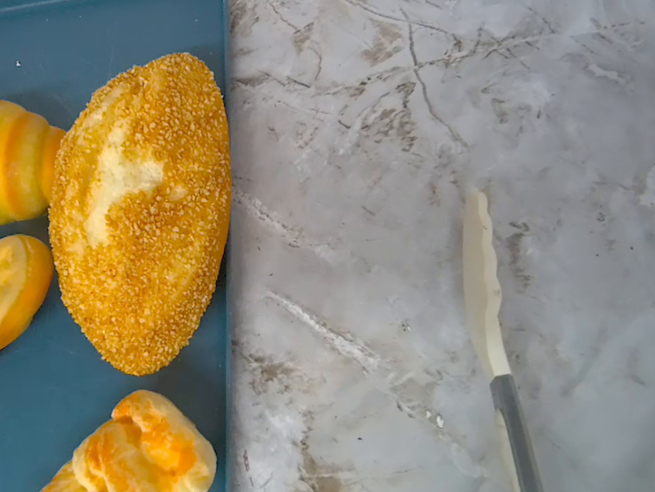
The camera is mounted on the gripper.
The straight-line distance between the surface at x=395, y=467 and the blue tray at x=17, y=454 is eight inches.
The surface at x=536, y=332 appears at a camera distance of eleven inches.
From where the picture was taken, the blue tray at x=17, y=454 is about ten inches away.
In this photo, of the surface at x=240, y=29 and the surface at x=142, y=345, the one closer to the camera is the surface at x=142, y=345.
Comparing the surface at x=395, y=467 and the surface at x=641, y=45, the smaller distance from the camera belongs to the surface at x=395, y=467.
